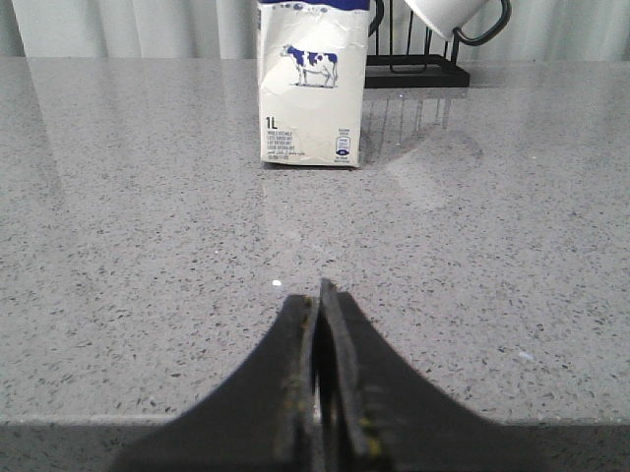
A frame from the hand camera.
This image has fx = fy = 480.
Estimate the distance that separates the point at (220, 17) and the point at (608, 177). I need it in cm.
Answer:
55.8
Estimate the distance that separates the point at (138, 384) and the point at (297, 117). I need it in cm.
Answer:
21.3
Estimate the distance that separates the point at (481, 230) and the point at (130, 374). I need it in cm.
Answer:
20.2
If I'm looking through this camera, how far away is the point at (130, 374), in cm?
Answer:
18.8
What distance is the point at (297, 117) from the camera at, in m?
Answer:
0.342
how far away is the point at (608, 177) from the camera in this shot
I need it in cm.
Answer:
35.1
